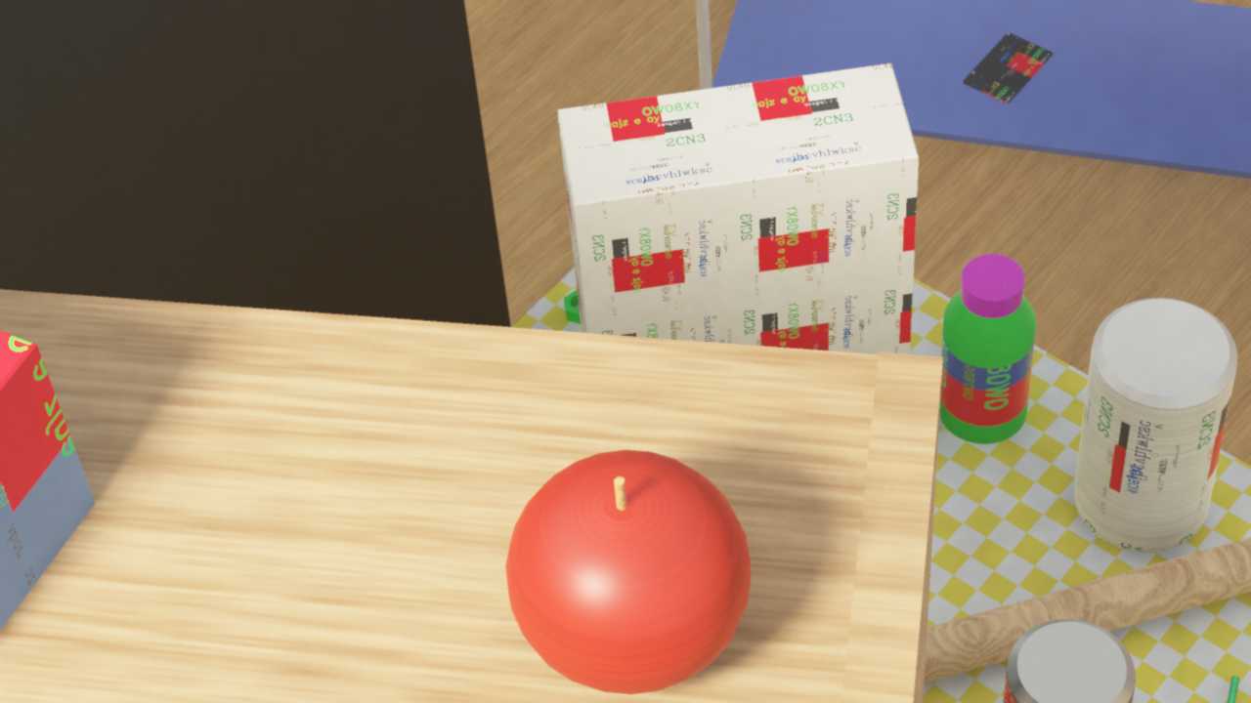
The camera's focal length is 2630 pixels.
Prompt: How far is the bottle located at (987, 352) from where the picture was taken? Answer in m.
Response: About 1.28 meters.

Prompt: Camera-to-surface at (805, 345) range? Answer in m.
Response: The depth is 1.27 meters.

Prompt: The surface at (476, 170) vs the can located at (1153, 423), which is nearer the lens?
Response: That would be the can located at (1153, 423).

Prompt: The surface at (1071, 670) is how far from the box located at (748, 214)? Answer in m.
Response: 0.25 meters or so.

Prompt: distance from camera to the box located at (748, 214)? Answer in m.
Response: Close to 1.19 meters.

